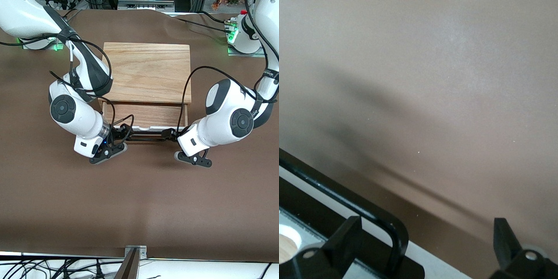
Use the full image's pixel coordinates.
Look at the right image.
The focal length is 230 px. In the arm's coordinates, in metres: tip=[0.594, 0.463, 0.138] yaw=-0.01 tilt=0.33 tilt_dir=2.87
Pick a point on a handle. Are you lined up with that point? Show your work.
Handle: pixel (345, 203)
Spot straight below the gripper: (468, 182)
Gap right in the image ≈ -0.066 m
Gap up in the image ≈ 0.012 m (measured parallel to the ground, though from here the point appears below the landing spot)
Image right, in the arm's axes = (cos(yaw), sin(yaw)) = (cos(-0.01), sin(-0.01)) = (1.000, -0.010)
Image up, in the arm's axes = (-sin(yaw), cos(yaw)) = (0.010, 1.000)
Move = gap right × image right + gap up × image up = -0.066 × (1.000, -0.010) + 0.012 × (0.010, 1.000) = (-0.066, 0.013) m
Goal = tip + move = (0.594, 0.463) + (-0.066, 0.013) = (0.528, 0.476) m
Distance to move = √((-0.066)² + 0.013²) = 0.067 m
Lined up (within 0.02 m)? 0.067 ≥ 0.02, so no
